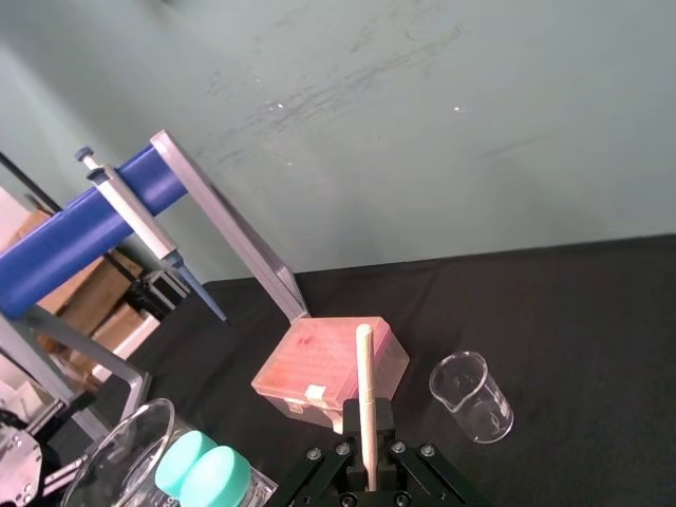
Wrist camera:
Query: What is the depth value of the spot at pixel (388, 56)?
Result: Around 62.2 centimetres.
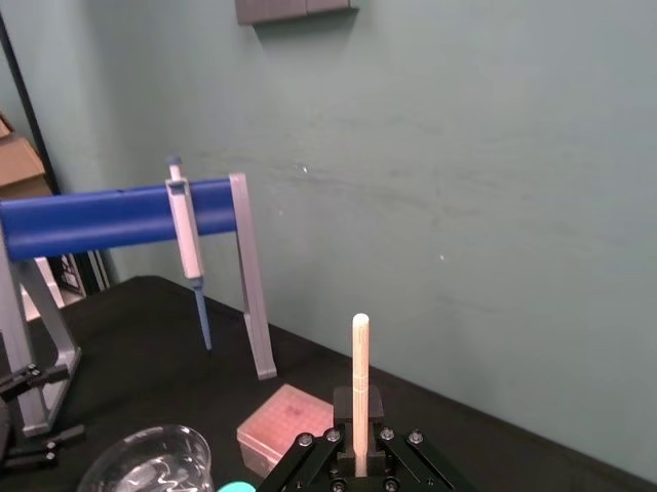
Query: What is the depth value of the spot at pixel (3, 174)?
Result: Around 143.5 centimetres.
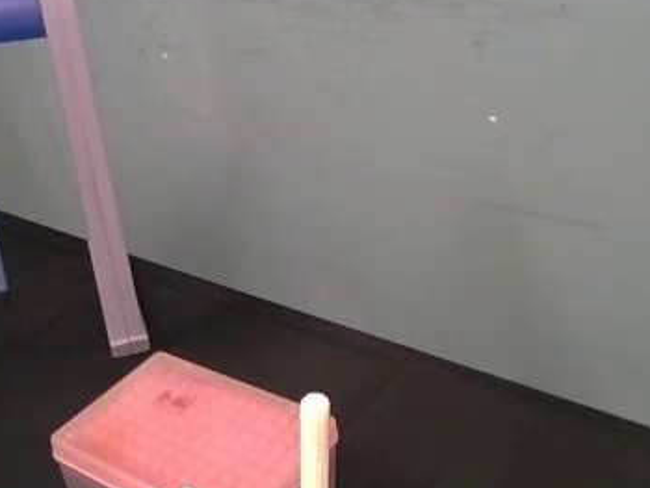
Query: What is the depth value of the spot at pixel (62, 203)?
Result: Around 112.6 centimetres.
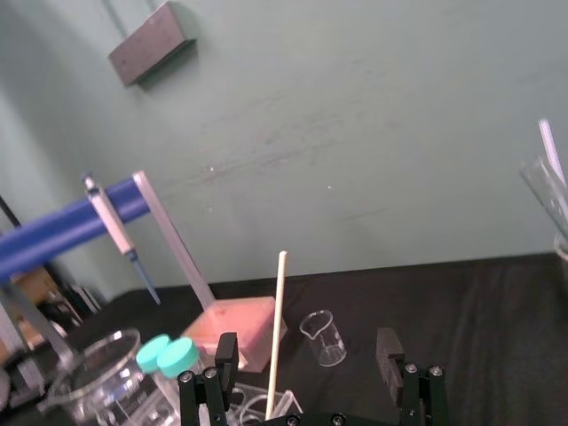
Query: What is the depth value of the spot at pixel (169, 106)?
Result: Around 93.5 centimetres.
